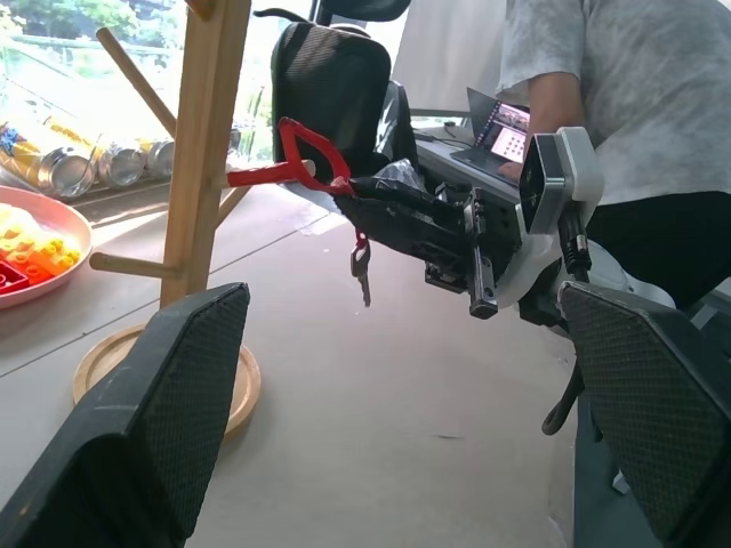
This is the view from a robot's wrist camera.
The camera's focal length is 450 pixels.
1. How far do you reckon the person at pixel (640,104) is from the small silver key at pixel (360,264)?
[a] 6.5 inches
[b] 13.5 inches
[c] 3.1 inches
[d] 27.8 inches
[d] 27.8 inches
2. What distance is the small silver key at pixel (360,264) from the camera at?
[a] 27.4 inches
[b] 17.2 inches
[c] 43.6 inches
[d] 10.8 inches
[d] 10.8 inches
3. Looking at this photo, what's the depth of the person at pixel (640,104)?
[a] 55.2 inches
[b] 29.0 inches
[b] 29.0 inches
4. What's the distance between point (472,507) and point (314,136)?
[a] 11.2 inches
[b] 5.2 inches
[a] 11.2 inches
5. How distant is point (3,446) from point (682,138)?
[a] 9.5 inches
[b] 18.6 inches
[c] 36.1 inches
[c] 36.1 inches
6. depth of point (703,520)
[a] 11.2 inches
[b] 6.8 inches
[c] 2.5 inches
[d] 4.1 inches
[c] 2.5 inches
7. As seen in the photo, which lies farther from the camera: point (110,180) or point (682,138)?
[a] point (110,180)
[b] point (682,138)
[b] point (682,138)
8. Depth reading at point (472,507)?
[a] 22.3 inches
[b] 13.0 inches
[b] 13.0 inches
